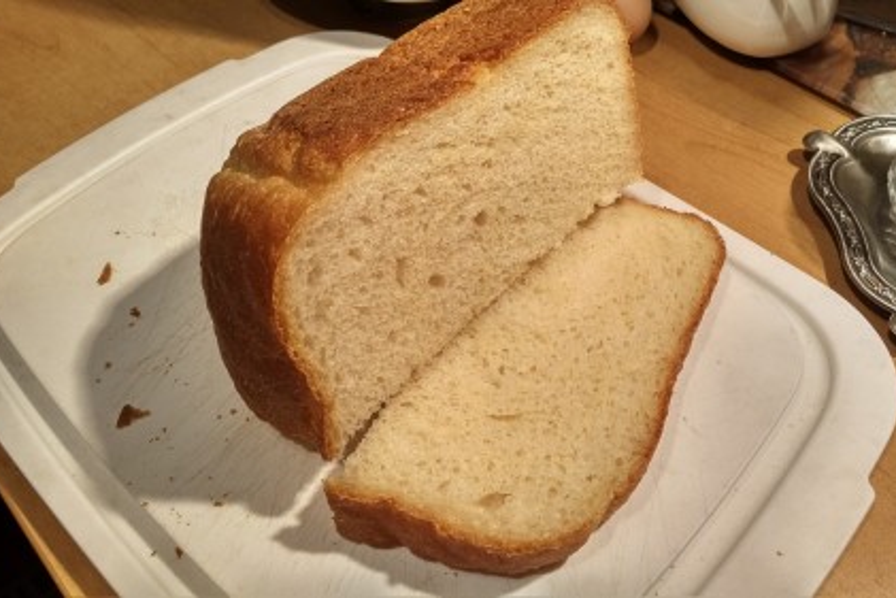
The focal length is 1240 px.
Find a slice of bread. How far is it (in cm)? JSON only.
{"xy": [539, 401], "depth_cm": 34.6}
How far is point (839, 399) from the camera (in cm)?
35.4
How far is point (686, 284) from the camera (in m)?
0.376
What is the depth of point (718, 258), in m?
0.381
